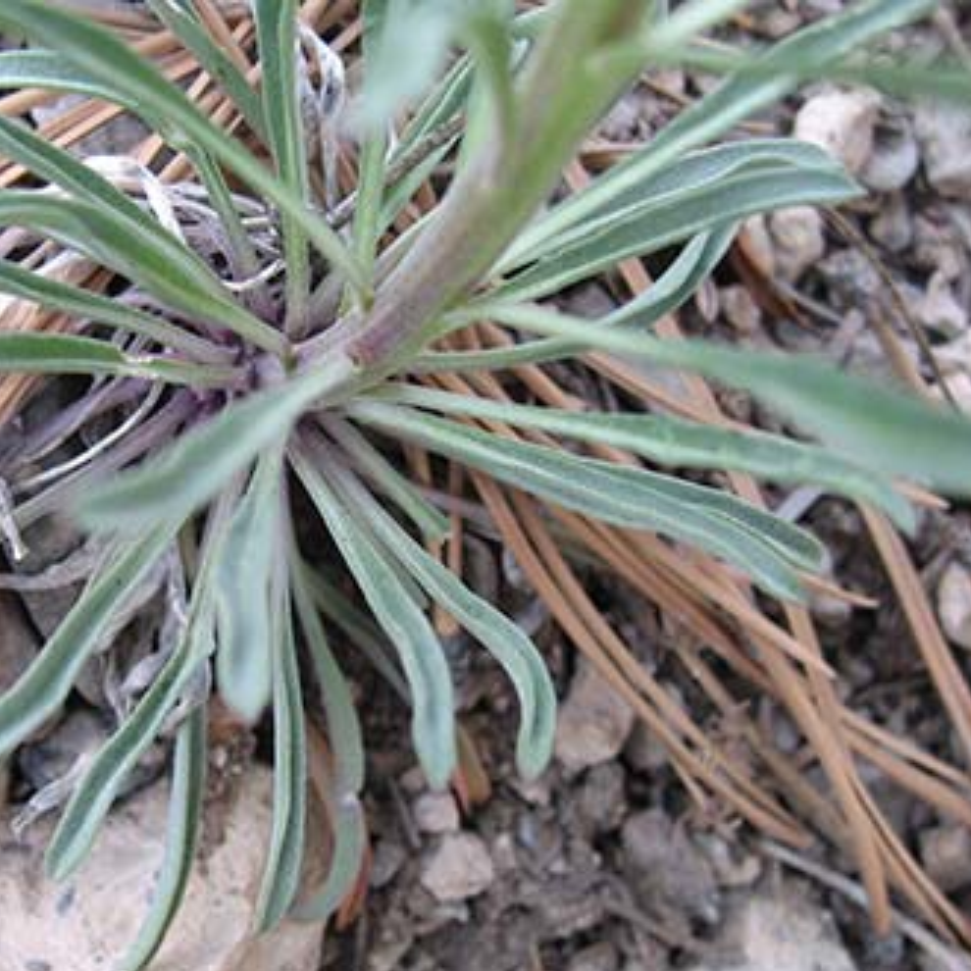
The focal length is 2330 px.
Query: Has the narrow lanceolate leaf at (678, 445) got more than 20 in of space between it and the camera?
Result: no
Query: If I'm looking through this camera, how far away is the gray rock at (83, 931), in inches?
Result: 11.0 in
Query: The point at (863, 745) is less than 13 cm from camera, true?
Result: no
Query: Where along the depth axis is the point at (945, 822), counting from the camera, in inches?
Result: 12.3 in
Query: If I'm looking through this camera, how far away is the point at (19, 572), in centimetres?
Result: 28.0 cm
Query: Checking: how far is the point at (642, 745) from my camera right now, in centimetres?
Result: 31.0 cm
